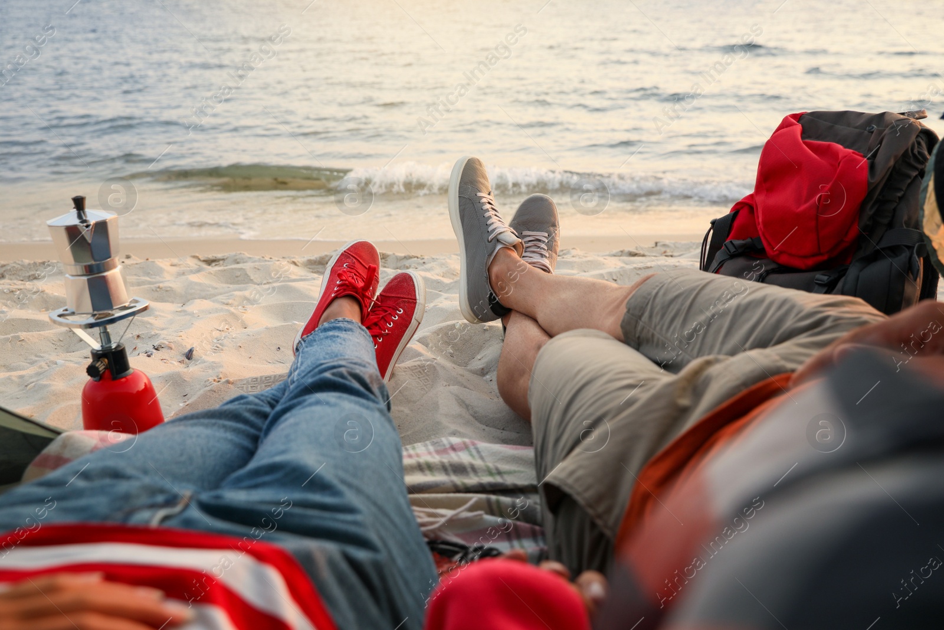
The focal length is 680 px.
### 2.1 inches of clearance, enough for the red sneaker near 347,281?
no

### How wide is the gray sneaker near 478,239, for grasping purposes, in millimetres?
114 millimetres

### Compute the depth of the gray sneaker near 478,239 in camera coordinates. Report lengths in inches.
51.6 inches

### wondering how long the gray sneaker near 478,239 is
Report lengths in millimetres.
320 millimetres

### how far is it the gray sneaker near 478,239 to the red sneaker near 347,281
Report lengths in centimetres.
29.1 centimetres

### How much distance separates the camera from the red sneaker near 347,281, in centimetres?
114.7 centimetres

